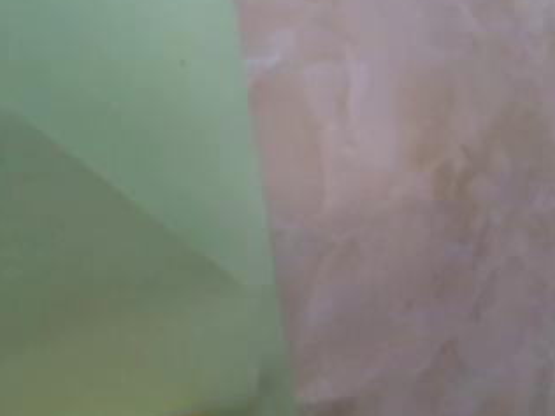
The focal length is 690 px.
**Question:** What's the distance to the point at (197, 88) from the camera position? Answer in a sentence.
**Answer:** The scene depth at the point at (197, 88) is 10.3 cm.

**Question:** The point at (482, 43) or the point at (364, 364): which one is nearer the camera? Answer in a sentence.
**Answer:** In this photo, of the point at (482, 43) and the point at (364, 364), the one closer to the camera is the point at (364, 364).

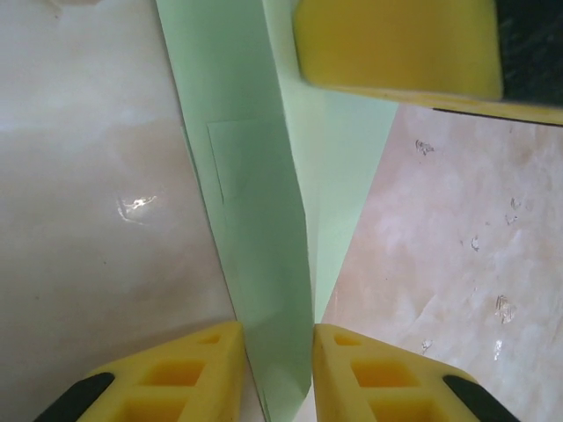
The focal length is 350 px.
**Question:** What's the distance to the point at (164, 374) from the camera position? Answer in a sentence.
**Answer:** The scene depth at the point at (164, 374) is 7.2 cm.

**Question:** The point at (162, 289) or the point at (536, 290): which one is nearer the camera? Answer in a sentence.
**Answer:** In this photo, of the point at (162, 289) and the point at (536, 290), the one closer to the camera is the point at (162, 289).

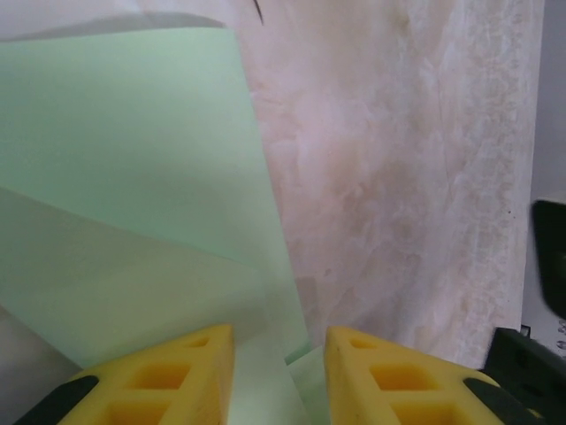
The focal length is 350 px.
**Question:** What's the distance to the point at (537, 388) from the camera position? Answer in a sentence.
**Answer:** The scene depth at the point at (537, 388) is 10.5 cm.

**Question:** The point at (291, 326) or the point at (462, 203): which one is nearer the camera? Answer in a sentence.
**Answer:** In this photo, of the point at (291, 326) and the point at (462, 203), the one closer to the camera is the point at (291, 326).

